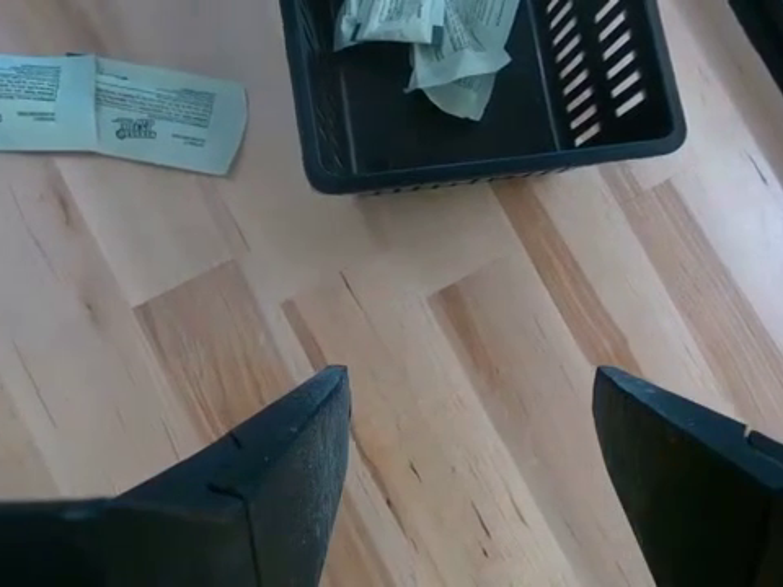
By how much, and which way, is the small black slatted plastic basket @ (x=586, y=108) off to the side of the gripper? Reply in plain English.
Roughly 4.6 centimetres right for the small black slatted plastic basket.
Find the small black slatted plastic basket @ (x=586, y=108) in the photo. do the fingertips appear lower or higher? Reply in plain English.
The fingertips are lower in the photo.
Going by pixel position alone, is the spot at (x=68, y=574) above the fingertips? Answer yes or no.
No.
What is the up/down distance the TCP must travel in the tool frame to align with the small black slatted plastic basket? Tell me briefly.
Jog 5.1 centimetres up.
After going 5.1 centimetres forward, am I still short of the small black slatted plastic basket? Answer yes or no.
Yes
